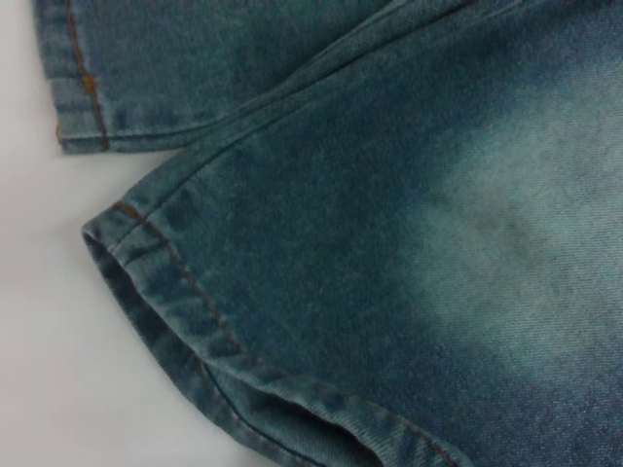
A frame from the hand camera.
From the lens, the stitched leg hem at (166, 264) is about 21.3 centimeters away.
The camera is separated from the point at (57, 188) by 22.3 centimeters.
Relative to the camera, the point at (527, 180) sits at a depth of 22.1 centimeters.
